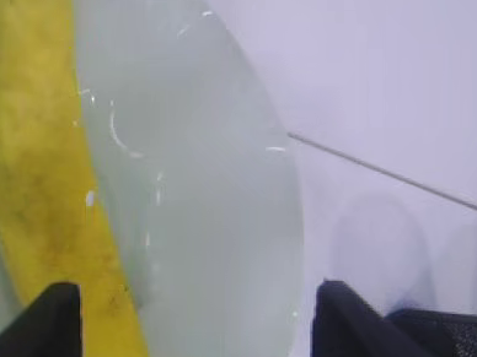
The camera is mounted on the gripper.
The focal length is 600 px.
Prompt: If a right-to-left scan line sweeps across the photo, does it pass the gripper before or after the banana at (32,152)?
Response: Before.

Prompt: Judged from the camera's view, is the sentence 'the banana at (32,152) is not on the gripper's left' false or true?
Response: False.

